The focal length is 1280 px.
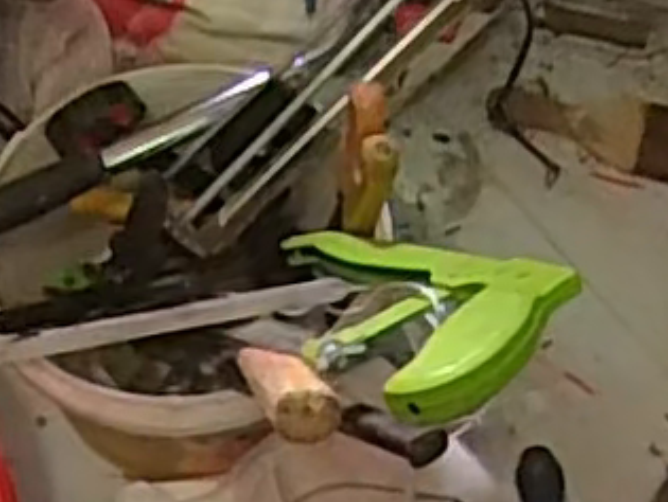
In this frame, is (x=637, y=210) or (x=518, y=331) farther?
(x=637, y=210)

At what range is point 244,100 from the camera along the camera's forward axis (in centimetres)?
75.3

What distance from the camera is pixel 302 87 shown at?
0.766m

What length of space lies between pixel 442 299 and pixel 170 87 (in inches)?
10.86

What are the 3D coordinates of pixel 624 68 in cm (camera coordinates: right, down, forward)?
(22.6, -14.2, 99.3)

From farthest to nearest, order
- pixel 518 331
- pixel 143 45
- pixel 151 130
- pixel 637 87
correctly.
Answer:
pixel 637 87
pixel 143 45
pixel 151 130
pixel 518 331

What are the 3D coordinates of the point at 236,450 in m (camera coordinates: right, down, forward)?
(-0.057, 0.117, 0.751)

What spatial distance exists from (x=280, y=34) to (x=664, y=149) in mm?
300

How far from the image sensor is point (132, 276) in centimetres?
76.4

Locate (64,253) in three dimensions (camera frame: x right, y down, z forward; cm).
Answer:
(-17.6, 0.2, 85.2)

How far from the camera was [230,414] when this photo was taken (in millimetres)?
666

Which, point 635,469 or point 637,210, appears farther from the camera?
point 637,210

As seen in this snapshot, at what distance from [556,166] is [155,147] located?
318 mm

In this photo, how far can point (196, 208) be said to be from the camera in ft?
2.493

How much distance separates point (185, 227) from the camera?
753 mm

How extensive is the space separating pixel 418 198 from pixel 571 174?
11.3cm

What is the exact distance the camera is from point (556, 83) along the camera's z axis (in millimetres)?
982

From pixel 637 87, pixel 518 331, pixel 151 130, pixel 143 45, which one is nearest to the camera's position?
pixel 518 331

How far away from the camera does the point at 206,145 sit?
2.498 ft

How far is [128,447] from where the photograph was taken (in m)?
0.777

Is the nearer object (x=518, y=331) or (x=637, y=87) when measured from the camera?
(x=518, y=331)

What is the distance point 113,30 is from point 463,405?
446mm

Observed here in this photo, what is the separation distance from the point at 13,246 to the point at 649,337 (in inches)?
16.45
